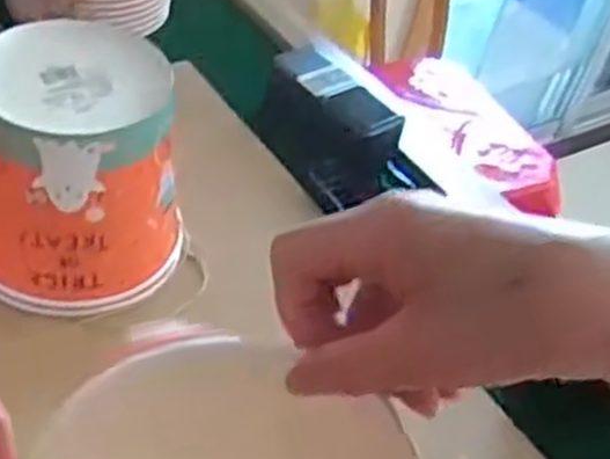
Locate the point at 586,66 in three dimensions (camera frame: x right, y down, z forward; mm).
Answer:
(631, -369, 2184)

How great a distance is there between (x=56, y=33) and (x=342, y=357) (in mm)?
366

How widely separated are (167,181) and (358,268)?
1.017 ft

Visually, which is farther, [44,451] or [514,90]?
[514,90]

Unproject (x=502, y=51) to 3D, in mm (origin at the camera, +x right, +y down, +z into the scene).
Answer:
(390, -356, 1900)

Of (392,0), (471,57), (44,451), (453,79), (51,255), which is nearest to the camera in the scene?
(44,451)

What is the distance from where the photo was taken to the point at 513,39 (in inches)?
75.24

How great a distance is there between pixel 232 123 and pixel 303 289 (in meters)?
0.491

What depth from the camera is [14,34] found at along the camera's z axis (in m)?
0.576

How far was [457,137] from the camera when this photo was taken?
1144mm

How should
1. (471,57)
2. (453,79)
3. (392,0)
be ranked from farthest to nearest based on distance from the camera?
(471,57) → (392,0) → (453,79)

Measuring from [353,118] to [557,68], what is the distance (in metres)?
1.402

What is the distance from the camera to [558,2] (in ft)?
6.494

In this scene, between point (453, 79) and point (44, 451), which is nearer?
point (44, 451)

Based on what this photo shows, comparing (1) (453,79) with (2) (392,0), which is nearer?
(1) (453,79)

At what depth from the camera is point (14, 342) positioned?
0.775m

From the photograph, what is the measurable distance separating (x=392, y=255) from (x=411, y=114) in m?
0.884

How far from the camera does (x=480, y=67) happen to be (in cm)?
188.8

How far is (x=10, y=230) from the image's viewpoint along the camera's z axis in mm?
568

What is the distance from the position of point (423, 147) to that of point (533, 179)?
0.131 m

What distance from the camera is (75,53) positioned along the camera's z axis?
589mm

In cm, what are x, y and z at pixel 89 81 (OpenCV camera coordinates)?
(-14.1, -9.7, 58.0)

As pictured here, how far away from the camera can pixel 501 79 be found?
6.352 ft
